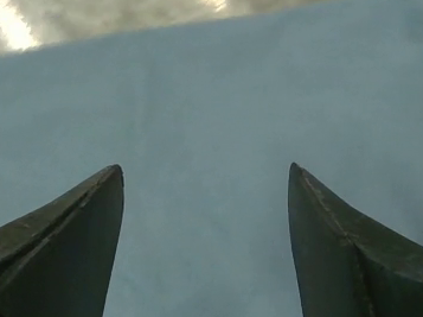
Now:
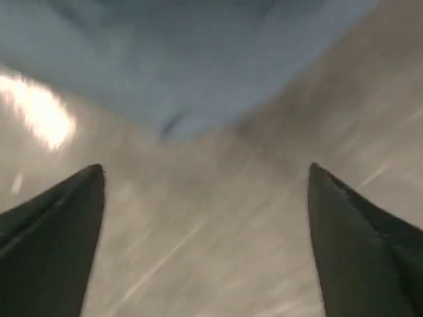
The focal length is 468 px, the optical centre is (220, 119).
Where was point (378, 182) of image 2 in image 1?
hidden
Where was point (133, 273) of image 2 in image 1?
out of view
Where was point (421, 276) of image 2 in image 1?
on the gripper
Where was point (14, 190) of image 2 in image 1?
out of view
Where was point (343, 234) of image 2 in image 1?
on the gripper
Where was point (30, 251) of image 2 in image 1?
on the gripper
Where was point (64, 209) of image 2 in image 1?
on the gripper
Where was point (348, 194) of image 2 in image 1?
on the gripper
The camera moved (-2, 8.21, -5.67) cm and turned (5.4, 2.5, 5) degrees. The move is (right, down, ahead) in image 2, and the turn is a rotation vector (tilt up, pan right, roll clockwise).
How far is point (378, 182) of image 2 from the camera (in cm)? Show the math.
Match in image 1: hidden, so can't triangulate
Estimated depth ≈ 35.7 cm
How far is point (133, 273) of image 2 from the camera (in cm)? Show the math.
Match in image 1: out of view, so can't triangulate
Estimated depth ≈ 34.8 cm
